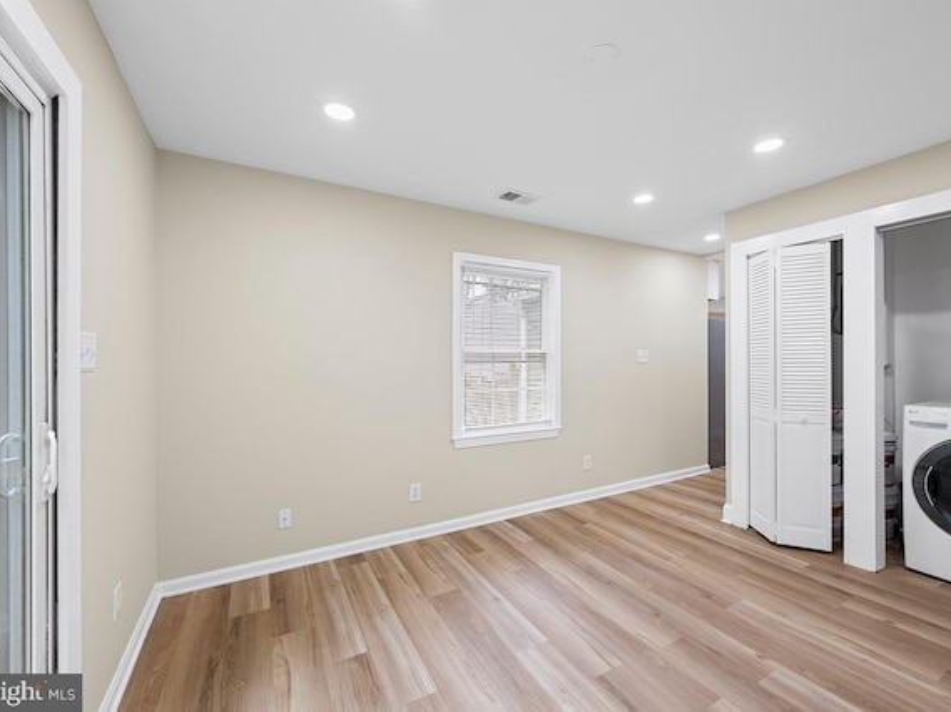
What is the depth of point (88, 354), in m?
1.440
